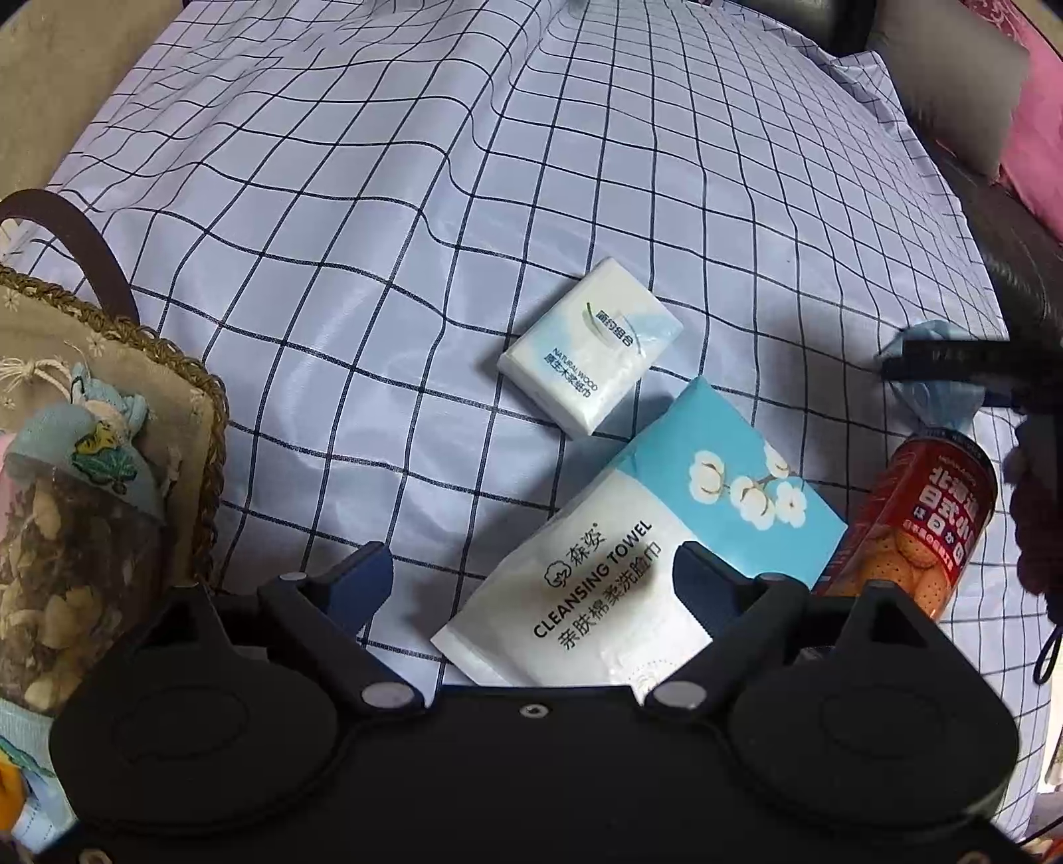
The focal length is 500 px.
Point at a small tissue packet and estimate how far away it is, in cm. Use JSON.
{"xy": [590, 346], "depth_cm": 21.3}
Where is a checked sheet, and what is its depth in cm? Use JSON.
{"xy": [399, 200], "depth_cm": 20.6}
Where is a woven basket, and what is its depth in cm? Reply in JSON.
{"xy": [206, 426], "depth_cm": 12.5}
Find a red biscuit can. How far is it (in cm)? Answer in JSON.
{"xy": [931, 519], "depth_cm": 17.3}
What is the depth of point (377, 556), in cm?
12.3
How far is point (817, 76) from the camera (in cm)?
46.6
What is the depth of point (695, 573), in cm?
12.2
